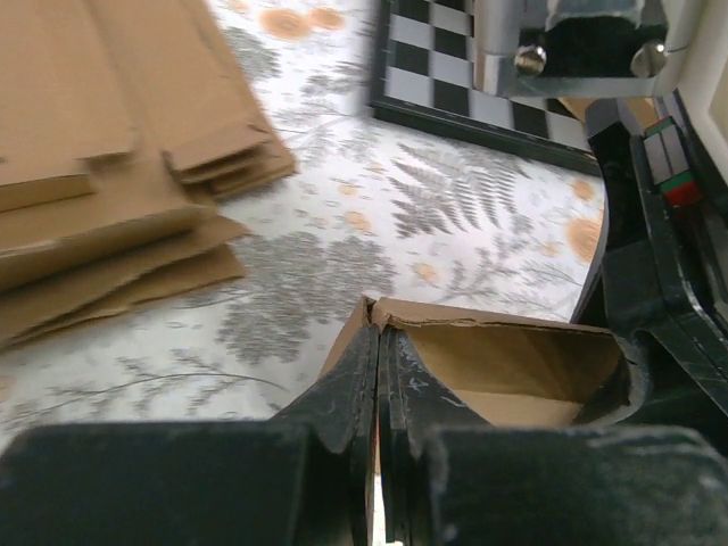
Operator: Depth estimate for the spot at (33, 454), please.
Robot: 33 mm
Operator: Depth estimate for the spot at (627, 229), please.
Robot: 147 mm
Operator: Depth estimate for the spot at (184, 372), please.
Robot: 266 mm
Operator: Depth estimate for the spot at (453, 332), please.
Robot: 155 mm
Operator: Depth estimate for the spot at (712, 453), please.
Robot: 31 mm
